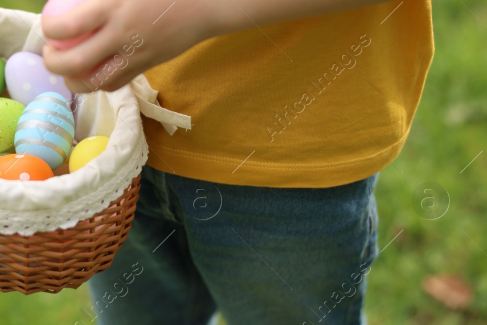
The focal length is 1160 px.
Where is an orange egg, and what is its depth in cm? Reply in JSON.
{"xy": [17, 167], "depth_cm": 87.1}
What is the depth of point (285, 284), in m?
0.906
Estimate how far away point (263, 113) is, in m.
0.846
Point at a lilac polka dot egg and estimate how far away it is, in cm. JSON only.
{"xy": [32, 78], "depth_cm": 95.1}
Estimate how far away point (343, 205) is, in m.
0.875
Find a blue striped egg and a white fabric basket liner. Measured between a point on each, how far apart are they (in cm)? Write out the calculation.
Blue striped egg: at (46, 129), depth ≈ 90.0 cm
White fabric basket liner: at (7, 193), depth ≈ 78.6 cm
Gap in the image plane ≈ 4.4 cm
Depth gap = 90.0 - 78.6 = 11.4 cm
Straight-line distance = √(gap in the image plane² + depth gap²) = √(4.4² + 11.4²) = 12.2 cm
